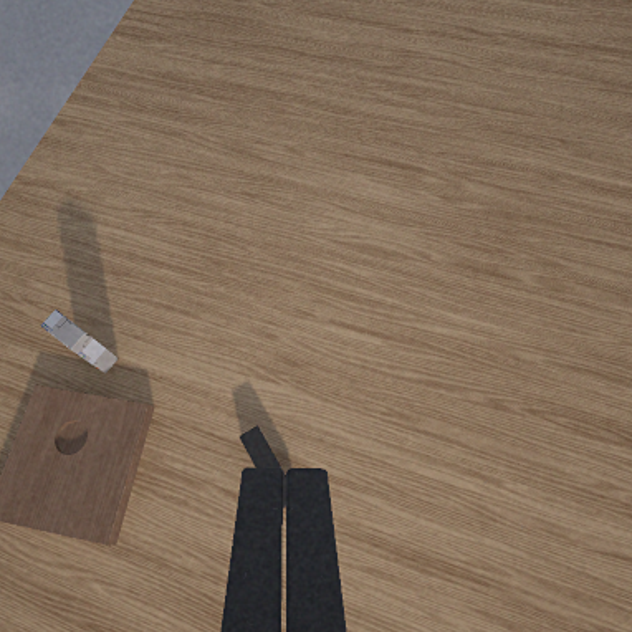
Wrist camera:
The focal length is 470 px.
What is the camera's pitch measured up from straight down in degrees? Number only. 23
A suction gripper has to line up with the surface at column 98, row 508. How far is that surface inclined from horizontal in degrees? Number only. 0
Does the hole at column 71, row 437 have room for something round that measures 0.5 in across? Yes.
